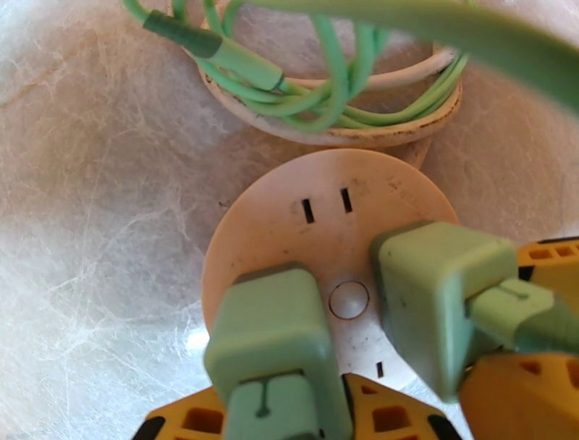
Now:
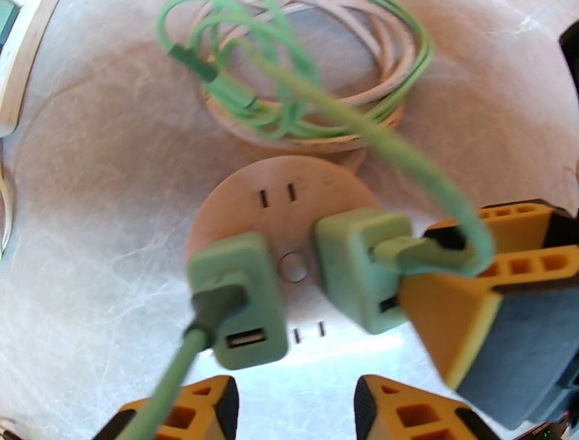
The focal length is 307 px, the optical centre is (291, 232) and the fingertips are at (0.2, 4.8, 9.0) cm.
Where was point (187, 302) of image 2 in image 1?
[127, 340]
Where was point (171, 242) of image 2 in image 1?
[101, 269]
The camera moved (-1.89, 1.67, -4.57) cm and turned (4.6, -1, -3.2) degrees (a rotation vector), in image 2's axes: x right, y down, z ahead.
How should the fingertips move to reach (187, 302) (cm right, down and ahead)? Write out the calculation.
Same point in image 1: (127, 340)
Lens distortion: too large to triangulate
Estimated depth ≈ 16.8 cm
Right of the camera ≈ -6.1 cm
Down from the camera ≈ 4.1 cm
From the fingertips = (right, down, depth) - fingertips = (-6.1, 4.1, 16.8) - (0.2, 4.8, 9.0) = (-6.3, -0.7, 7.8) cm
Between the fingers? no
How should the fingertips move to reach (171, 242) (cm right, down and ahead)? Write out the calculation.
Same point in image 1: (101, 269)
Lens distortion: too large to triangulate
Estimated depth ≈ 16.5 cm
Right of the camera ≈ -6.9 cm
Down from the camera ≈ 0.5 cm
From the fingertips = (right, down, depth) - fingertips = (-6.9, 0.5, 16.5) - (0.2, 4.8, 9.0) = (-7.1, -4.3, 7.5) cm
Between the fingers? no
